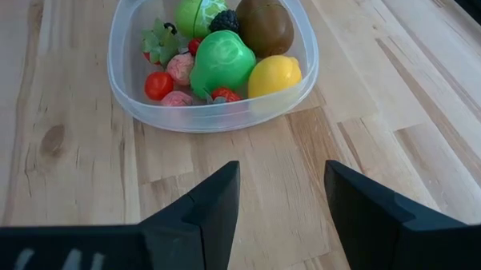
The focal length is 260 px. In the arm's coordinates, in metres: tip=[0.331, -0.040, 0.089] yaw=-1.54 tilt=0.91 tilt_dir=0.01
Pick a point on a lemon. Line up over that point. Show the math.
Lemon: at (274, 75)
Going straight down, the gripper lands at: (272, 221)
Gap right in the picture ~ 0.001 m
Gap up in the picture ~ 0.102 m
Picture right, in the arm's axes = (cos(yaw), sin(yaw)) = (cos(-1.54), sin(-1.54)) = (0.031, -1.000)
Picture up, in the arm's axes = (-sin(yaw), cos(yaw)) = (1.000, 0.031)
Move = gap right * picture right + gap up * picture up = 0.001 * (0.031, -1.000) + 0.102 * (1.000, 0.031) = (0.102, 0.002) m
Goal = tip + move = (0.331, -0.040) + (0.102, 0.002) = (0.433, -0.038) m
Length of the move = sqrt(0.102**2 + 0.002**2) = 0.102 m
Lined up before moving (within 0.02 m)? 0.102 >= 0.02, so no
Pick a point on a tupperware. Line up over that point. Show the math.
Tupperware: at (119, 70)
Going straight down, the gripper lands at: (272, 221)
Gap right in the picture ~ -0.125 m
Gap up in the picture ~ 0.108 m
Picture right, in the arm's axes = (cos(yaw), sin(yaw)) = (cos(-1.54), sin(-1.54)) = (0.031, -1.000)
Picture up, in the arm's axes = (-sin(yaw), cos(yaw)) = (1.000, 0.031)
Move = gap right * picture right + gap up * picture up = -0.125 * (0.031, -1.000) + 0.108 * (1.000, 0.031) = (0.104, 0.128) m
Goal = tip + move = (0.331, -0.040) + (0.104, 0.128) = (0.435, 0.088) m
Length of the move = sqrt(0.104**2 + 0.128**2) = 0.165 m
Lined up before moving (within 0.02 m)? 0.165 >= 0.02, so no
